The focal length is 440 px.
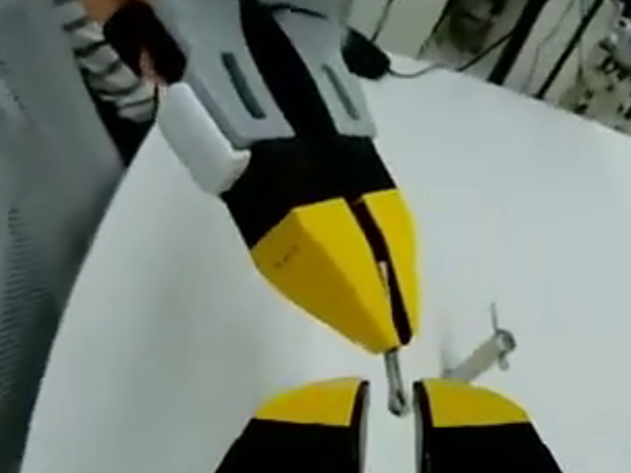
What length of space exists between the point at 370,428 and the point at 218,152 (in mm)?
177

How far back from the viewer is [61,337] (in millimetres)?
214

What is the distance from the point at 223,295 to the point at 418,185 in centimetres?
18.9

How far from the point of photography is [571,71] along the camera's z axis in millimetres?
1799

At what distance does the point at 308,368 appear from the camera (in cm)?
24.0

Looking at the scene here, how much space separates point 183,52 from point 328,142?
5.5cm

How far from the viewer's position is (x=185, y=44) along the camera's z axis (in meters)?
0.115

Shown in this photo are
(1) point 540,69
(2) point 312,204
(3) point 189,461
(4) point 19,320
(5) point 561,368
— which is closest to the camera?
(2) point 312,204

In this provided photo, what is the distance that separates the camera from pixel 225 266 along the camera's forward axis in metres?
0.270

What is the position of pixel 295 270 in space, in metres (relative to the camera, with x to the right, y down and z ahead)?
(-0.005, 0.009, 0.120)

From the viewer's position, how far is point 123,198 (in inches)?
11.09

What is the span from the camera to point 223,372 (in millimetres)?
228

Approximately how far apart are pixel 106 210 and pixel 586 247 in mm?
406

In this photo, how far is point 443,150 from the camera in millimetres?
398

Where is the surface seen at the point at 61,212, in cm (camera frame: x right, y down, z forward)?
(-16.7, -1.1, 25.4)

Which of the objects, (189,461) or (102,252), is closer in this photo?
(189,461)

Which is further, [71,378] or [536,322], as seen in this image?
[536,322]

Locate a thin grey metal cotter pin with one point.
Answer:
(393, 372)
